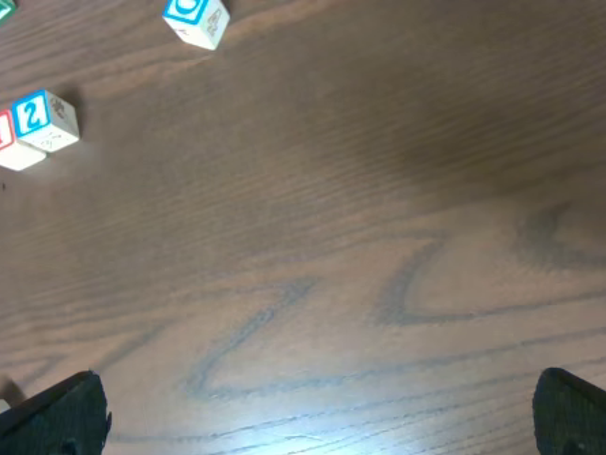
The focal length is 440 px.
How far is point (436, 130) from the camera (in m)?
0.281
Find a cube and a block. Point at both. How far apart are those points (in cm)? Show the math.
Cube: at (46, 123), depth ≈ 30.8 cm
Block: at (7, 151), depth ≈ 31.8 cm
Offset in the image plane ≈ 3.9 cm
Depth offset = 31.8 - 30.8 = 1.0 cm
Straight-line distance = sqrt(offset in the image plane^2 + depth offset^2) = sqrt(3.9^2 + 1.0^2) = 4.0 cm
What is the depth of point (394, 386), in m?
0.265
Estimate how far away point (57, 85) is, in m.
0.350
